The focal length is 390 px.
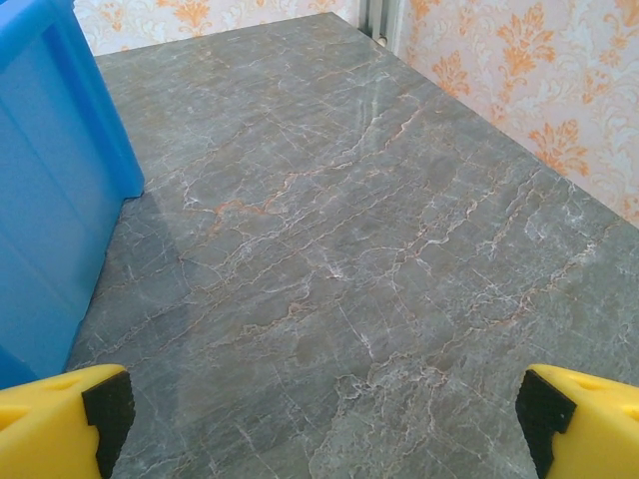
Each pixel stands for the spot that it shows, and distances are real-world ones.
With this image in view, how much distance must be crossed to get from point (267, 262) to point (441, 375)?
0.100 metres

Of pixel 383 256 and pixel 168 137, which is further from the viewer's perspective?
pixel 168 137

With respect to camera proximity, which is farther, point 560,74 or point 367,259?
point 560,74

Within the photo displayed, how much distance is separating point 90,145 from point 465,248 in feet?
0.661

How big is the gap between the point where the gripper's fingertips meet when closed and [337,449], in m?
0.069

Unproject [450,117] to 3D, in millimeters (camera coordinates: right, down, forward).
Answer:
(97, -91, 296)

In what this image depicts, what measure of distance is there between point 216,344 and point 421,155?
179mm

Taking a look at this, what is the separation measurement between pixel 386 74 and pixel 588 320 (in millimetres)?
253

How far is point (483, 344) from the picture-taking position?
173 mm

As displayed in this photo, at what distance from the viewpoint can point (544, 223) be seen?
22.2cm

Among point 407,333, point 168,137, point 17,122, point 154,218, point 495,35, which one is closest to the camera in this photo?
point 17,122

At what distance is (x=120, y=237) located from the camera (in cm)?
21.7

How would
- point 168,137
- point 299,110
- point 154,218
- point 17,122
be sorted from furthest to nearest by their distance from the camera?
point 299,110 > point 168,137 > point 154,218 > point 17,122

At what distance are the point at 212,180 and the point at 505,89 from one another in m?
0.265

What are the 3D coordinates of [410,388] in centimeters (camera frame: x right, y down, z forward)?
(3.6, 6.3, 16.0)

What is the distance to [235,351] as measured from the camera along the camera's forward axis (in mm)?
172

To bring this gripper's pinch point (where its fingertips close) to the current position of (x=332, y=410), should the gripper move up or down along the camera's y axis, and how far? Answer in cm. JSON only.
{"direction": "down", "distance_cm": 3.4}

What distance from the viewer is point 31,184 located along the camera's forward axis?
5.65 inches

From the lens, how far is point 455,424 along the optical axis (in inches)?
5.95

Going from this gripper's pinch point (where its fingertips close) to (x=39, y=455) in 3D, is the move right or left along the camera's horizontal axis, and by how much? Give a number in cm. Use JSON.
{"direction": "left", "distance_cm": 4.8}

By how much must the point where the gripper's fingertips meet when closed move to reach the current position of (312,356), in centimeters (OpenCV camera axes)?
(-0.5, 1.7, 7.7)

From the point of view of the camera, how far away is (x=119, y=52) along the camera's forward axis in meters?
0.378

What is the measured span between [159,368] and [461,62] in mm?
371

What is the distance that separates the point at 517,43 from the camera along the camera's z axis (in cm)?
31.4

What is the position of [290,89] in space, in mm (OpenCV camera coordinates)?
(-28, -123, 326)

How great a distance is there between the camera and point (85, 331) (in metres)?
0.179

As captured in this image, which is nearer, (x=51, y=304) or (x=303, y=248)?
(x=51, y=304)
